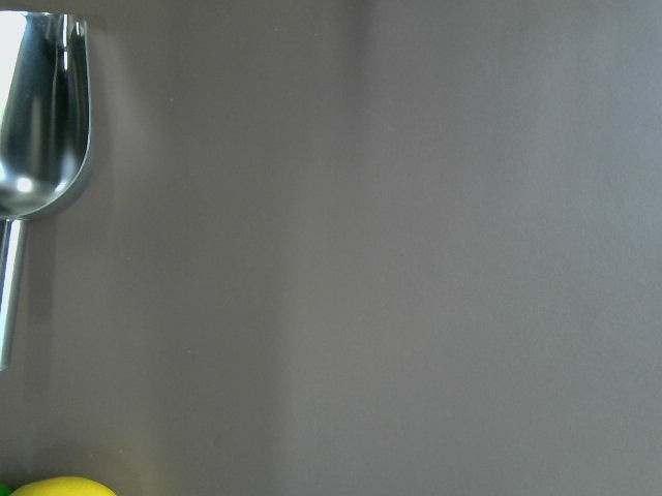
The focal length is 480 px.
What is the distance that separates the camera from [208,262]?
338mm

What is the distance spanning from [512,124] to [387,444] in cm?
24.1

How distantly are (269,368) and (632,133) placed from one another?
0.978 ft

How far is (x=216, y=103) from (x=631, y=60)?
282mm

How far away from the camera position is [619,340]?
0.332m

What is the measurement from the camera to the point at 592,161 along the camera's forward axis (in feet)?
1.066

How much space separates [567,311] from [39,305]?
374 mm

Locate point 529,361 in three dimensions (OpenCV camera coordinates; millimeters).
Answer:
(138, 81, 335)

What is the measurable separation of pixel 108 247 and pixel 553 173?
0.315 metres

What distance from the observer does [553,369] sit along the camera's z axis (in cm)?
33.5

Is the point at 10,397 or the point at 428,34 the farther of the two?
the point at 10,397

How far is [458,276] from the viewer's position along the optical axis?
1.093ft

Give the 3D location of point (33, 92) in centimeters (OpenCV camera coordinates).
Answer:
(-19.3, -10.0, 30.8)

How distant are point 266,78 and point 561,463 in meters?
0.341

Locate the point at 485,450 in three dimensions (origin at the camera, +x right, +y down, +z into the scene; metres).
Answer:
(0.109, 0.145, 0.341)

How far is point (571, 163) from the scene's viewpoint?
1.068 feet

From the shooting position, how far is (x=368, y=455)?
1.129 feet

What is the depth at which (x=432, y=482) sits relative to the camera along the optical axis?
1.127 ft

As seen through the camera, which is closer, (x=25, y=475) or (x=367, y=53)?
(x=367, y=53)

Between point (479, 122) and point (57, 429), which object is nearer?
point (479, 122)

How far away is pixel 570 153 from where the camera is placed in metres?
0.325
